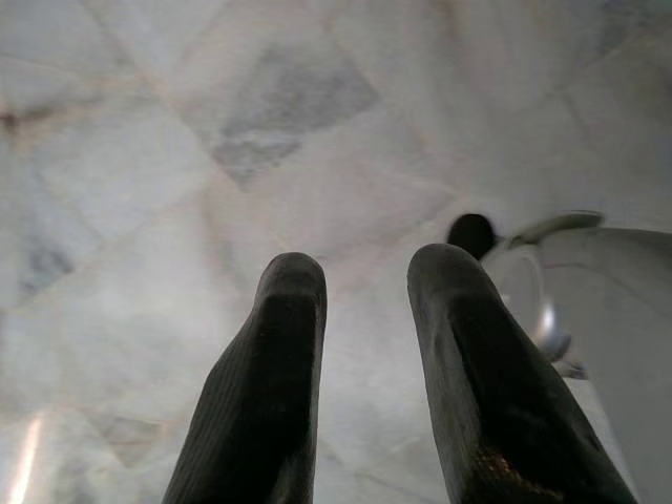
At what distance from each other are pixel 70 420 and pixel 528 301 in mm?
767

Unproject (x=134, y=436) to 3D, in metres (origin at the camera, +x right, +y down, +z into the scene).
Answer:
(-0.338, 0.305, 0.703)

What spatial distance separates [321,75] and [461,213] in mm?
281

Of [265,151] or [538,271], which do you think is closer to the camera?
[538,271]

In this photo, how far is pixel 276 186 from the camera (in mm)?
634

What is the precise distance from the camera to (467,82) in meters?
0.59

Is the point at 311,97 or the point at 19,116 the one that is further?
the point at 19,116

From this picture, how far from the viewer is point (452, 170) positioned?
0.60 meters

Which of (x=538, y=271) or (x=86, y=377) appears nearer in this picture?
(x=538, y=271)

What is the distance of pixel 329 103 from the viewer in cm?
61.5

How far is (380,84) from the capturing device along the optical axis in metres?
0.60

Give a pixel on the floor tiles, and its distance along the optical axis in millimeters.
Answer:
(159, 158), 651 millimeters

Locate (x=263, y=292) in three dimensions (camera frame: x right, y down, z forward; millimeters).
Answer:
(-15, 8, 83)

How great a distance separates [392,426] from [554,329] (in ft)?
1.51

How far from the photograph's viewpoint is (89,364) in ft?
2.30

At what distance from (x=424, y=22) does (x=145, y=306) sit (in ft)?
1.95

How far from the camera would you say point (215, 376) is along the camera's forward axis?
0.219 ft

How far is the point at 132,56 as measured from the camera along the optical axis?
2.105 feet
